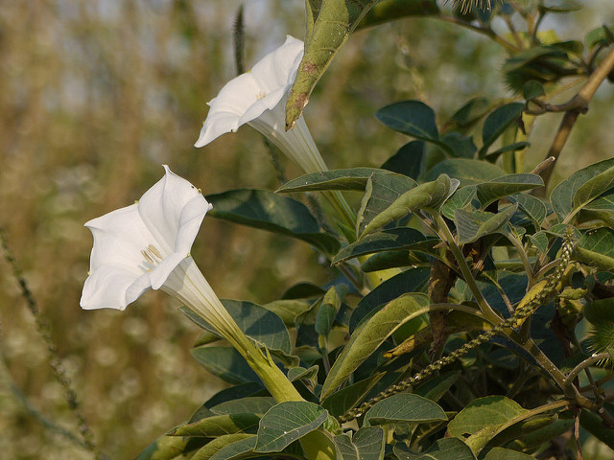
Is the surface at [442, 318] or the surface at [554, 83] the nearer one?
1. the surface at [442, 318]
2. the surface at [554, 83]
1
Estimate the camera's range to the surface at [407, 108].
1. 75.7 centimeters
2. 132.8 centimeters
1
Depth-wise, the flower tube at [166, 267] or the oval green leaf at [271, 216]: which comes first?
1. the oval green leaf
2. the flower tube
2
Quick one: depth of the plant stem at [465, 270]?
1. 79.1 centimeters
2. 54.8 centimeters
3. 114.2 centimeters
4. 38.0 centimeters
2
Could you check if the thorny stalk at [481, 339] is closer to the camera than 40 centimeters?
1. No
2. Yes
1
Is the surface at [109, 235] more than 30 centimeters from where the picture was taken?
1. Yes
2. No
1
